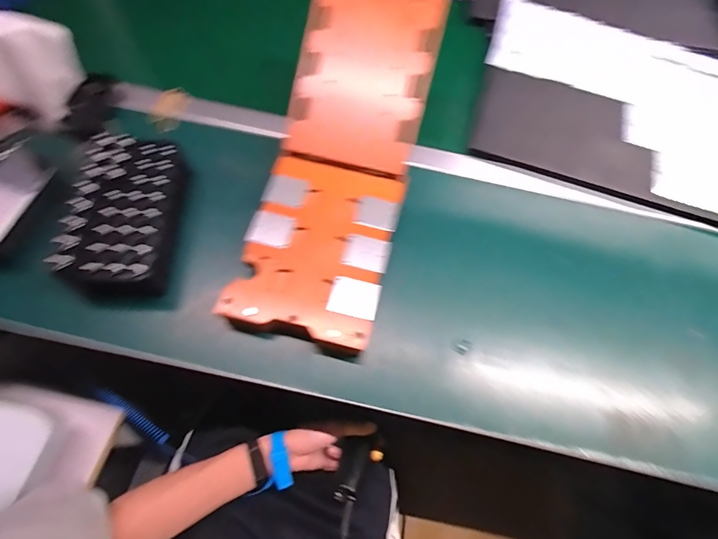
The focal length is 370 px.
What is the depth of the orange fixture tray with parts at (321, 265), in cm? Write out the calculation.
Opposite edges: (357, 170), (313, 340)
True span ≈ 22.6 cm
Apparent span = √((357 - 313)² + (340 - 170)²) = 176 px
Distance = focal length × true span / apparent span = 370 × 22.6 / 176 = 47.5 cm
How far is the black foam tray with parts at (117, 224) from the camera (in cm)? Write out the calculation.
Opposite edges: (129, 134), (96, 296)
True span ≈ 20.4 cm
Apparent span = √((129 - 96)² + (296 - 134)²) = 165 px
Distance = focal length × true span / apparent span = 370 × 20.4 / 165 = 45.7 cm
